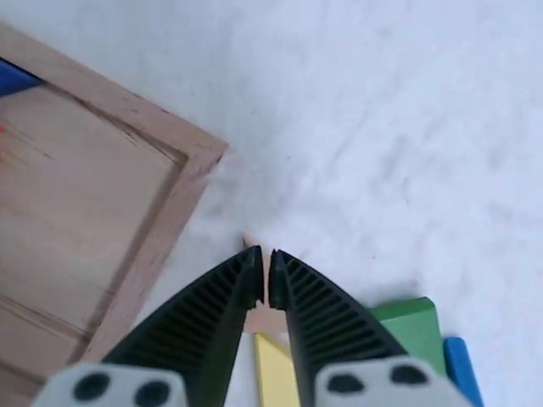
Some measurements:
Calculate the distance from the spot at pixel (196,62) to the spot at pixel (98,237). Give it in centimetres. 6.9 cm
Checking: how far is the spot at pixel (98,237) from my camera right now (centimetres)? 13.4 cm
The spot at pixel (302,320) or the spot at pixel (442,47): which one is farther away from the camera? the spot at pixel (442,47)
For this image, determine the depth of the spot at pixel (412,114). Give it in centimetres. 13.6 cm
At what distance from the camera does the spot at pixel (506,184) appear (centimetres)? 14.3 cm
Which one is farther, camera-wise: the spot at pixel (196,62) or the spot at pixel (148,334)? the spot at pixel (196,62)
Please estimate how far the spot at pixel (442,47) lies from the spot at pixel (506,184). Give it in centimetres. 5.5 cm
